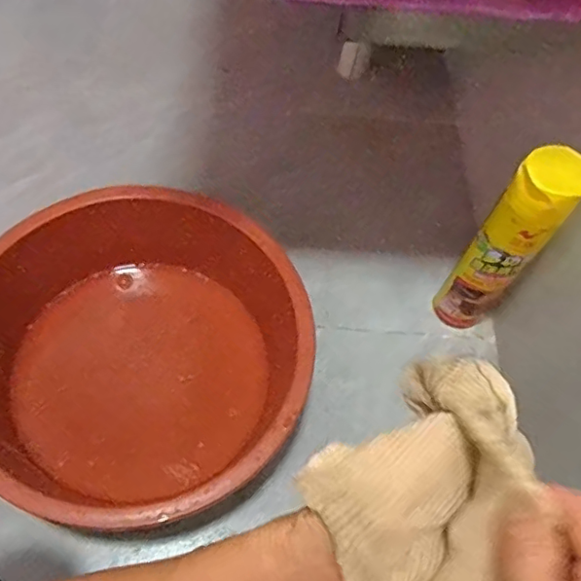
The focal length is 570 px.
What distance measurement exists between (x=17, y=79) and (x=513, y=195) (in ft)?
2.697

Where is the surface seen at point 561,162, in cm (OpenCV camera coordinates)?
(25.3, -12.1, 56.1)

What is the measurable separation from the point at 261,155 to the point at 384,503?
30.37 inches

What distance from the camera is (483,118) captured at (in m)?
0.930

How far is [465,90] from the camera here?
0.934 meters

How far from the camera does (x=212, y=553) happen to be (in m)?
0.292

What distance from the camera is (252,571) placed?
0.287 metres

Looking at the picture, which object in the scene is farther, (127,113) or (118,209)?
(127,113)

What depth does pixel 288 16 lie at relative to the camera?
3.119 feet

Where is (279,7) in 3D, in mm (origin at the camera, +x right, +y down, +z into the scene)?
(-20, -466, 952)

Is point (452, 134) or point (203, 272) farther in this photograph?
point (452, 134)

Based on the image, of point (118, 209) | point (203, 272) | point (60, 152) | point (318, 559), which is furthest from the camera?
point (60, 152)

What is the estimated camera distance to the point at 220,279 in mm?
746

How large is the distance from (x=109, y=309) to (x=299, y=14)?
23.11 inches

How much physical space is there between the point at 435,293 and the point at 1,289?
552 mm

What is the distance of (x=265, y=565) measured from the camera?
0.942 feet

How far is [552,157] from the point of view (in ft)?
1.842

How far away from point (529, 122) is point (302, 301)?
52.4 centimetres

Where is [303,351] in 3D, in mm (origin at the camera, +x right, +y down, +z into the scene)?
(13, 65, 607)

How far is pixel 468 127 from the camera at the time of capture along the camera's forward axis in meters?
0.942

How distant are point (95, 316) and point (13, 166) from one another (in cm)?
33.5

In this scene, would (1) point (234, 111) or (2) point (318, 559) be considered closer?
(2) point (318, 559)

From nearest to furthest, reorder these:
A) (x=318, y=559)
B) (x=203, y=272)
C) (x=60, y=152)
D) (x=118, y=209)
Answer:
(x=318, y=559) < (x=118, y=209) < (x=203, y=272) < (x=60, y=152)
